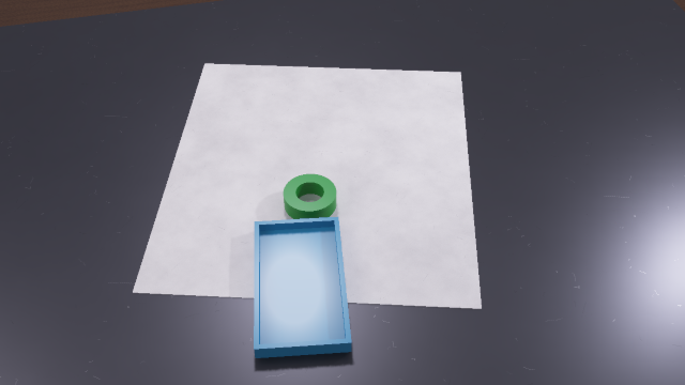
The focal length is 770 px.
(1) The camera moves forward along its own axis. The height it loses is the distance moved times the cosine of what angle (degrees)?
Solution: 45
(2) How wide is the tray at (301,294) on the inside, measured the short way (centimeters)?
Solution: 8.2
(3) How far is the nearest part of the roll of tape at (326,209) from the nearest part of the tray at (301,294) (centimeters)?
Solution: 0.7
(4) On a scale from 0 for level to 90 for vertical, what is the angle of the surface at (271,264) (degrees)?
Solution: 0
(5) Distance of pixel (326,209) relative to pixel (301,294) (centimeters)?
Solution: 11.4
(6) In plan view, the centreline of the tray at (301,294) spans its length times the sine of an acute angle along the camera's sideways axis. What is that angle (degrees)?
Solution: 5
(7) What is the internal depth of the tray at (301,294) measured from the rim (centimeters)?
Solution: 1.0
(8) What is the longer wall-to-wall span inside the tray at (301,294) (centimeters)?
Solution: 15.4
